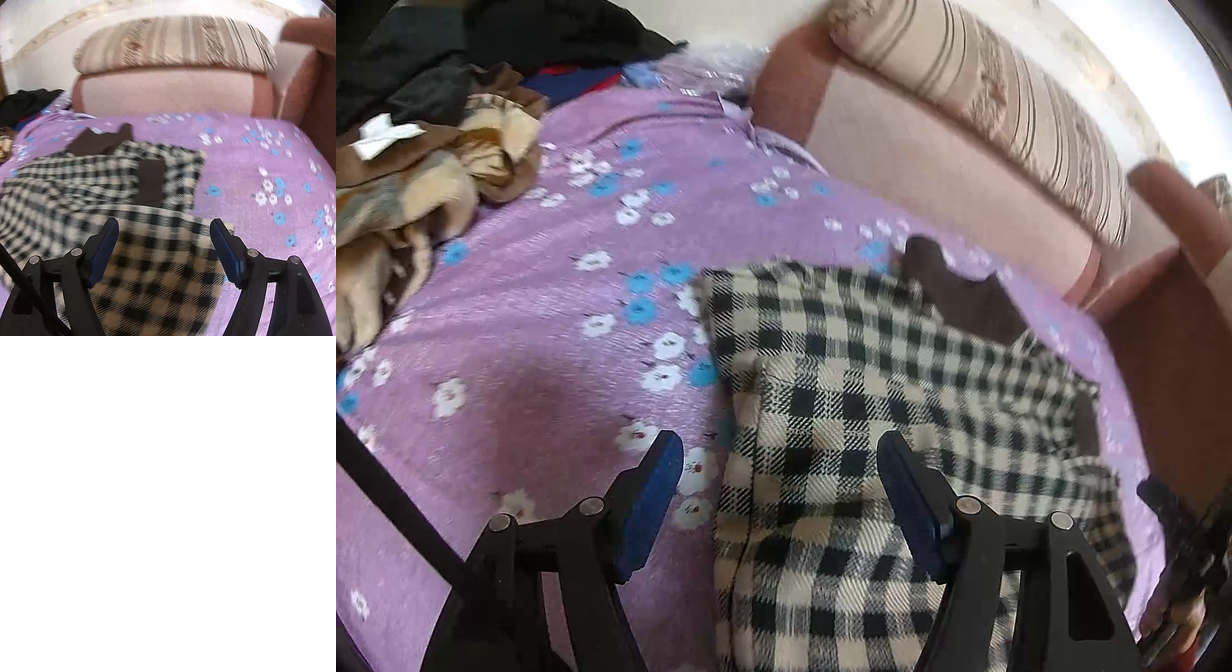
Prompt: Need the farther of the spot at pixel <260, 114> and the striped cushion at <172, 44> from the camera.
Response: spot at pixel <260, 114>

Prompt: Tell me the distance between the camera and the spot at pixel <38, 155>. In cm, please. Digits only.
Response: 37.8

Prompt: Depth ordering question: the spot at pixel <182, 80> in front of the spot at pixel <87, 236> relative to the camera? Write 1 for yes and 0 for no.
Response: 0

